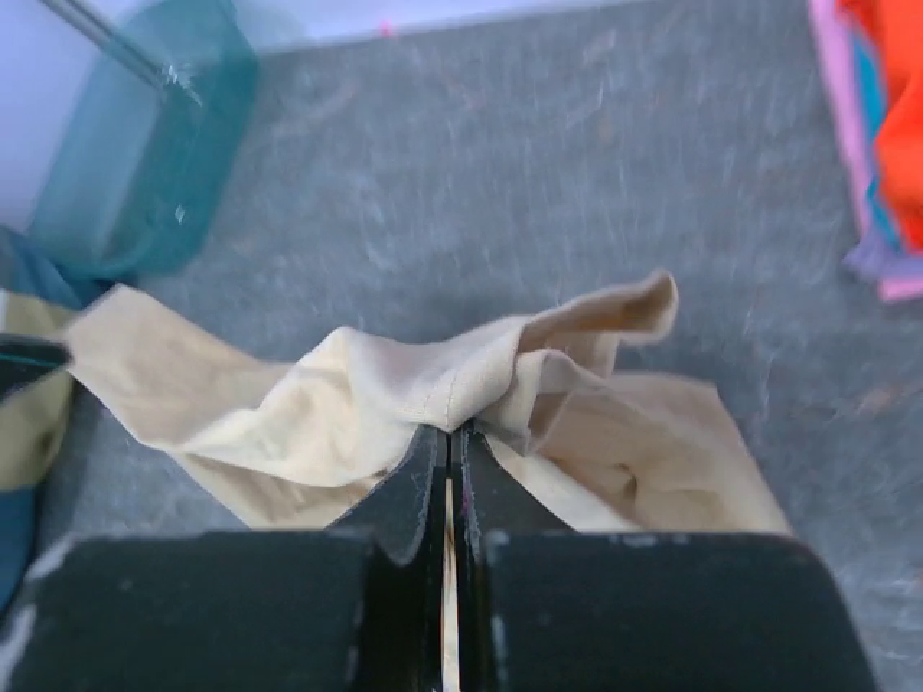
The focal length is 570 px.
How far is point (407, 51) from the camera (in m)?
0.594
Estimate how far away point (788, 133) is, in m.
0.406
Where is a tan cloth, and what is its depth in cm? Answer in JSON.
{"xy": [142, 353], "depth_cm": 30.3}
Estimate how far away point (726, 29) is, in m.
0.449
